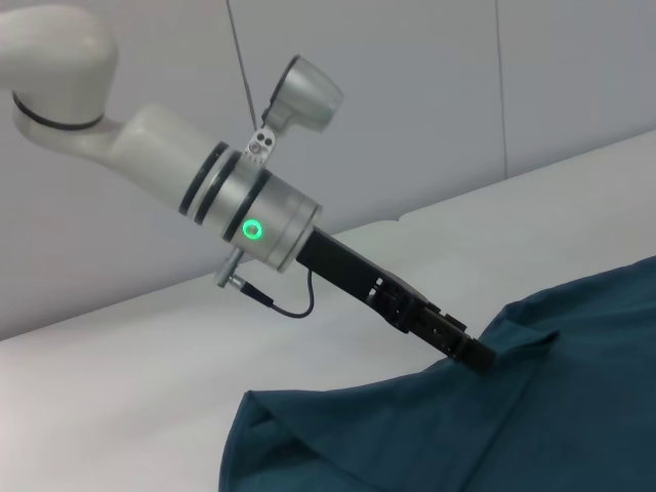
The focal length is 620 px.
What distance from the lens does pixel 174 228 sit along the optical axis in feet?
2.629

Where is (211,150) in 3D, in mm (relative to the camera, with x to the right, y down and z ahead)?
(-84, -67, 427)

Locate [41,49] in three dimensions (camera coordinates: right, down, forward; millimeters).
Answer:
(-168, -114, 361)

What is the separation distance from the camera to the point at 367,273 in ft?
1.482

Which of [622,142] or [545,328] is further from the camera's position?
[622,142]

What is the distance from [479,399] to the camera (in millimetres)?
481

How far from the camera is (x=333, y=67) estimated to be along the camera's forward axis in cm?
79.5

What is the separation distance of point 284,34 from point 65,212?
13.31 inches

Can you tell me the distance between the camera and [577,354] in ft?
1.676

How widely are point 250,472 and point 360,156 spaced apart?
0.508 metres

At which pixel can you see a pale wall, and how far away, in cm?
(410, 103), 85.6 cm

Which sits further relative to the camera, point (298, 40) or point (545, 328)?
point (298, 40)

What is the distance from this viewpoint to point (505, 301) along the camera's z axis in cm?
61.7

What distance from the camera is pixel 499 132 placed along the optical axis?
929mm

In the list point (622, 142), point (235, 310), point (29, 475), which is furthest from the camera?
point (622, 142)

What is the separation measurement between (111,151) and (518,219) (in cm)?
54.9

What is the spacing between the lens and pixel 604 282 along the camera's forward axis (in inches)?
23.91

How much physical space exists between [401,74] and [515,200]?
0.236 meters
